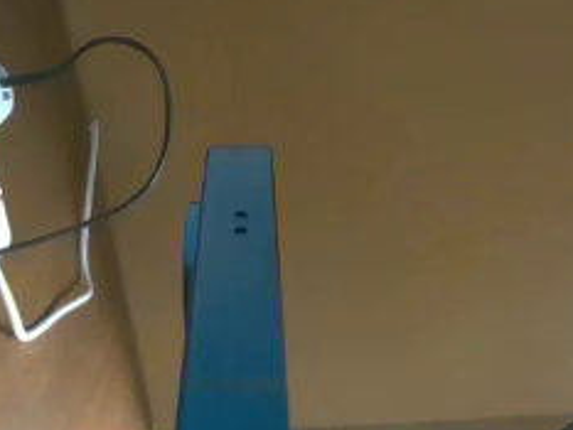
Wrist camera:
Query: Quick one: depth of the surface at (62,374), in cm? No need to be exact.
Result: ~78 cm
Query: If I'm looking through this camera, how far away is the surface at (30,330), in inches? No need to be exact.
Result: ~28 in
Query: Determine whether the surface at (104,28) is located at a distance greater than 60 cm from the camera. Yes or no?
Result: Yes
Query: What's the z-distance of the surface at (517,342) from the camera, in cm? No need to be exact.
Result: ~101 cm
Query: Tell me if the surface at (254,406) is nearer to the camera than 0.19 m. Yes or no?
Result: Yes
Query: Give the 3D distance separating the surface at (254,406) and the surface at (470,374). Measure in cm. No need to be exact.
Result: ~99 cm
